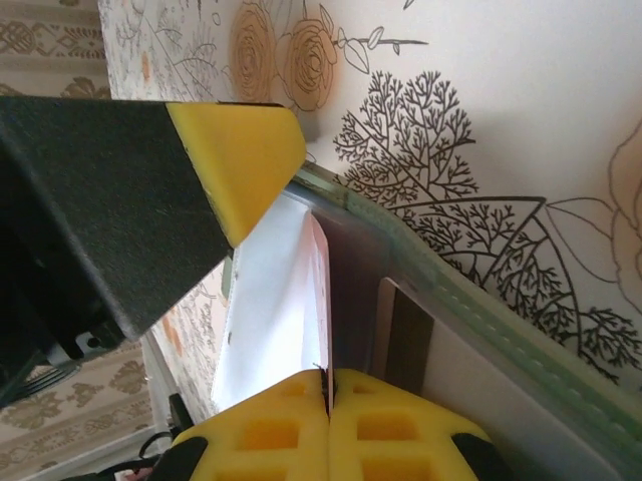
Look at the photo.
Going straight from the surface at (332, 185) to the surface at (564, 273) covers 2.6 inches.
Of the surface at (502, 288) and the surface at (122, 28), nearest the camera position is the surface at (502, 288).
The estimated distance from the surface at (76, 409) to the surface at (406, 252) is 27.6 inches.
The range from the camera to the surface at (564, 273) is 2.7 inches.
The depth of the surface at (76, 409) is 23.7 inches.
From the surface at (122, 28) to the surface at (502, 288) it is 14.2 inches.
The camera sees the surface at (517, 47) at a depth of 2.6 inches.
